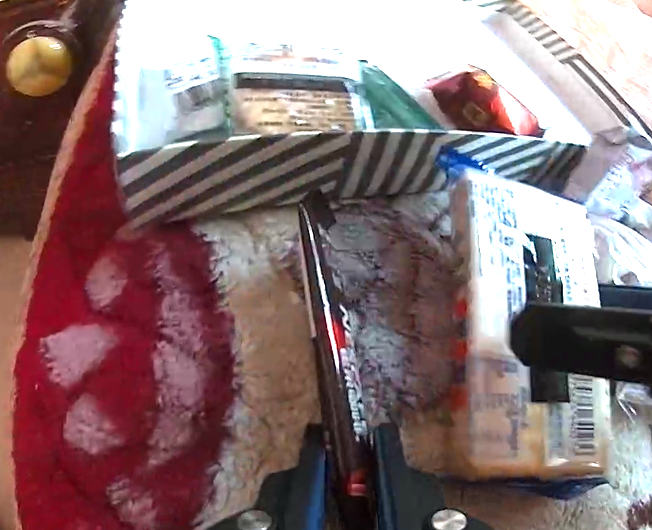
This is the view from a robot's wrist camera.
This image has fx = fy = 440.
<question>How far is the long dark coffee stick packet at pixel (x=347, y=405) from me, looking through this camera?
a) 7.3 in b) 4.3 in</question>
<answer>b)</answer>
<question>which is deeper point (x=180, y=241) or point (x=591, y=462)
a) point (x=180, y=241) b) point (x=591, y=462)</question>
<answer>a)</answer>
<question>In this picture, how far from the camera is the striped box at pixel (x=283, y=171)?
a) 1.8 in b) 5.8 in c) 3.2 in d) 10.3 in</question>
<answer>b)</answer>
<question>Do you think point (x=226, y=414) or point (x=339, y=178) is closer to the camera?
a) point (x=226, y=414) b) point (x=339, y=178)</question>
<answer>a)</answer>
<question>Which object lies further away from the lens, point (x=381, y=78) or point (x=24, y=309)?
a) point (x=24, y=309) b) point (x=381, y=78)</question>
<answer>b)</answer>
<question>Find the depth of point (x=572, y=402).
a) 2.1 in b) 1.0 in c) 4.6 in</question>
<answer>c)</answer>
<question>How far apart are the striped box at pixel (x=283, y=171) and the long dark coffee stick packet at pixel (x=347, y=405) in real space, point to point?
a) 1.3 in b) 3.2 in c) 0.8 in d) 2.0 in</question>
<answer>b)</answer>
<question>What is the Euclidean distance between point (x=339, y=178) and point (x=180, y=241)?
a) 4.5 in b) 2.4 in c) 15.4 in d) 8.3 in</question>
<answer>b)</answer>
